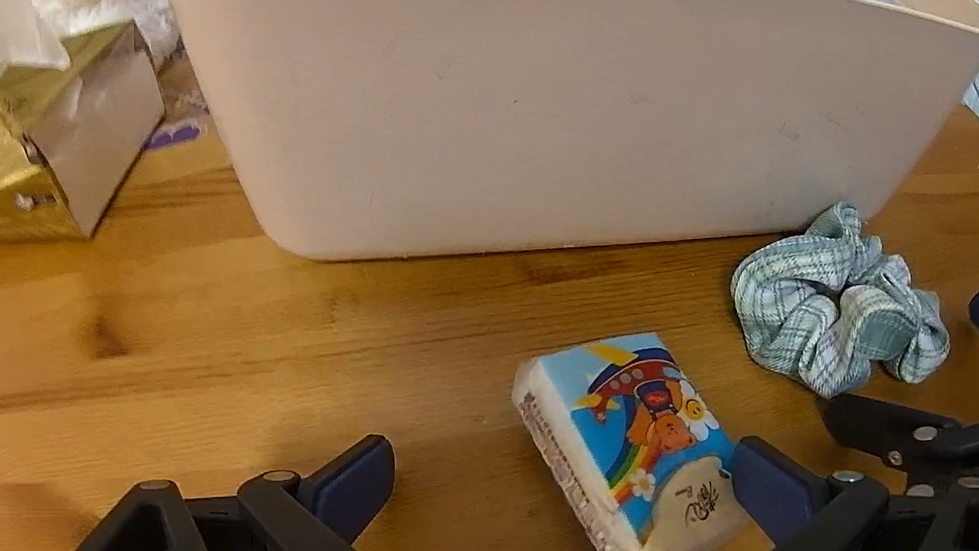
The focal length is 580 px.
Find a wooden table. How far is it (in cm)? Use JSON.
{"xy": [256, 344], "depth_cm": 17.8}
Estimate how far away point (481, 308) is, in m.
0.198
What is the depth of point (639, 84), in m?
0.142
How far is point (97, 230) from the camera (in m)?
0.198
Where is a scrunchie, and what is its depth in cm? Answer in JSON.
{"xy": [841, 305], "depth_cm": 18.3}
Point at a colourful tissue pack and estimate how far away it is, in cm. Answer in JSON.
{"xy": [629, 448], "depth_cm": 13.7}
